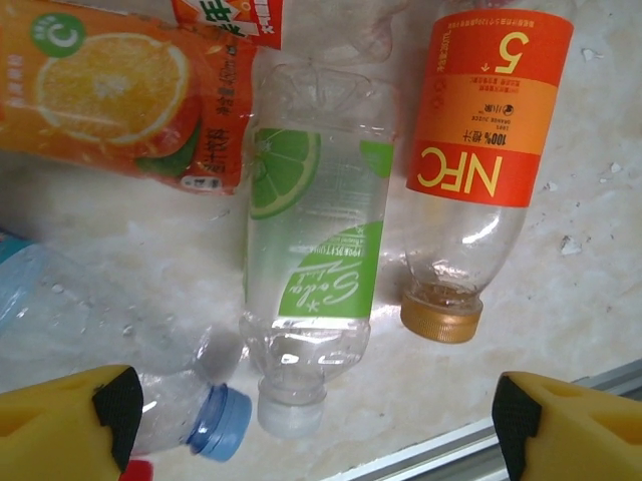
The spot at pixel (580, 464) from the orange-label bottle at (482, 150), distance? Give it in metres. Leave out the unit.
0.124
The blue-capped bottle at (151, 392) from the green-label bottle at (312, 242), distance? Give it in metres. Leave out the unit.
0.123
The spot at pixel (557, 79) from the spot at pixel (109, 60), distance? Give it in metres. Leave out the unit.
0.169
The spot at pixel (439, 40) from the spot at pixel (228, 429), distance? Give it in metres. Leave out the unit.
0.193
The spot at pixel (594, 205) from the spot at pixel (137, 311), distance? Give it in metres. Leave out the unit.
0.279
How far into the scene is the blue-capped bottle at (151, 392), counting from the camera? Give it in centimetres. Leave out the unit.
20.1
